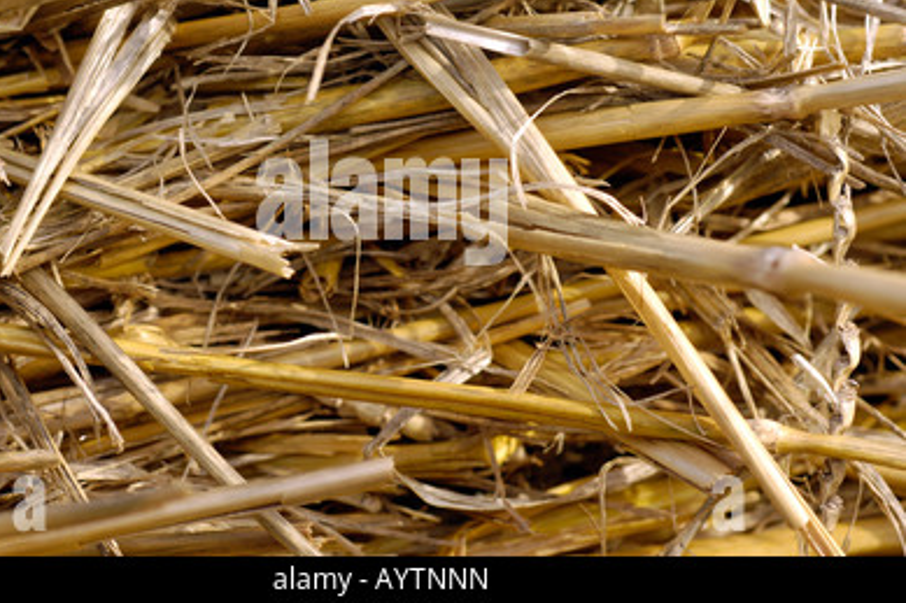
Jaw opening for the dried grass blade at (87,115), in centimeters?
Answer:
0.6 centimeters.
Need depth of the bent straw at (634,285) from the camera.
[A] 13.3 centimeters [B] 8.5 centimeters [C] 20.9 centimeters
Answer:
[C] 20.9 centimeters
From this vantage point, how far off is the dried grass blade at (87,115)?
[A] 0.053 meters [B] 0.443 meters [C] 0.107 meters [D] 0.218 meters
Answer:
[D] 0.218 meters
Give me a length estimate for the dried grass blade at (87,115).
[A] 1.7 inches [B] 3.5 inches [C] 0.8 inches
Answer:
[A] 1.7 inches
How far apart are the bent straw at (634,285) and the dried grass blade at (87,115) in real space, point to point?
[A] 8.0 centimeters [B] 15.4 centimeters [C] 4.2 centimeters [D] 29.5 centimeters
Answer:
[A] 8.0 centimeters
